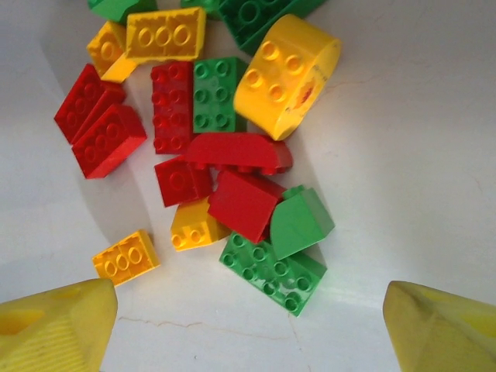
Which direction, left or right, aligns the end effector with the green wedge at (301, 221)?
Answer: right
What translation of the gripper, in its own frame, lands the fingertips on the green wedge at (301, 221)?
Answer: right 2.8 centimeters, down 2.1 centimeters, forward 7.3 centimeters
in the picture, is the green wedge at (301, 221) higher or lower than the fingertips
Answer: higher
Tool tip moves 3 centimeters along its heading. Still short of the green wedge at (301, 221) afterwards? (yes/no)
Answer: yes
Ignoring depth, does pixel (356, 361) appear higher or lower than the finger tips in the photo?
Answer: lower
